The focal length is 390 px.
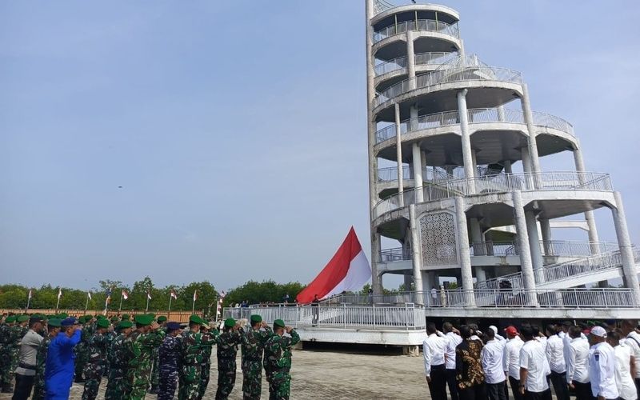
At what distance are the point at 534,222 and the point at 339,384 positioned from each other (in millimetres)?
18545

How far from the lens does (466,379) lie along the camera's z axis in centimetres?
673

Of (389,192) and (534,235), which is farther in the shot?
(389,192)

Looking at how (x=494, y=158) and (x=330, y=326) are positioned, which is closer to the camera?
(x=330, y=326)

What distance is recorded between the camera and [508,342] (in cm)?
709

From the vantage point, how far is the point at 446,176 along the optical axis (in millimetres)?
27969

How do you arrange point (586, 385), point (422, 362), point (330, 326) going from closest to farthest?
1. point (586, 385)
2. point (422, 362)
3. point (330, 326)

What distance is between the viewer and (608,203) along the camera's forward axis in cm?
2081

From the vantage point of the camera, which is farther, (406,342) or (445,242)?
(445,242)

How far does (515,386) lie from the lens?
7242 mm

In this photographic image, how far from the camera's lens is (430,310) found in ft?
65.8

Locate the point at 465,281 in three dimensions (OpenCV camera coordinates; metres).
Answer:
(7.74, 4.33, 20.72)

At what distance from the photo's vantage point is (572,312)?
17062mm

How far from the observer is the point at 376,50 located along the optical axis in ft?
106

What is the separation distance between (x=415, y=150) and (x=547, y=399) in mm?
21089

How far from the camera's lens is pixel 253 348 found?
770 centimetres

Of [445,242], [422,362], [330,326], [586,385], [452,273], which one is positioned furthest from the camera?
[452,273]

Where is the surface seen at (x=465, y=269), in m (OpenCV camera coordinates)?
(7.85, 3.74, 21.02)

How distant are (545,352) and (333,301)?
17.2 m

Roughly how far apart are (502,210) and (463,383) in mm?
19122

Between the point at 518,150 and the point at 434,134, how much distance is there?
745 cm

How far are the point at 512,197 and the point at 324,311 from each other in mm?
11800

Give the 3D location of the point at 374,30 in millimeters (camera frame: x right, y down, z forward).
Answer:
(4783, -14839, 33938)
